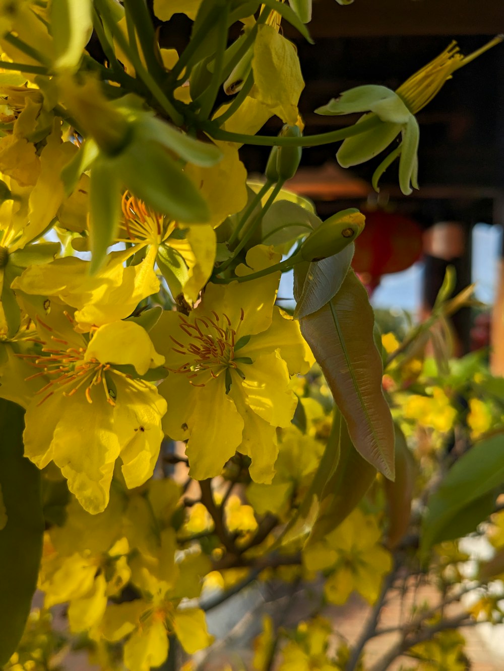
will need to grip the flower center at x=70, y=369, how wide is it Answer: It measures about 1.7 centimetres.
What's your best estimate of how long the green stem at x=292, y=140 is? Answer: 3.1 centimetres.
What is the distance between the flower center at x=70, y=369 and the green stem at x=292, y=140, measured point to point? Answer: About 6.0 centimetres.
The yellow flower at x=231, y=373 — how long is it? Answer: Estimated 4.3 centimetres.
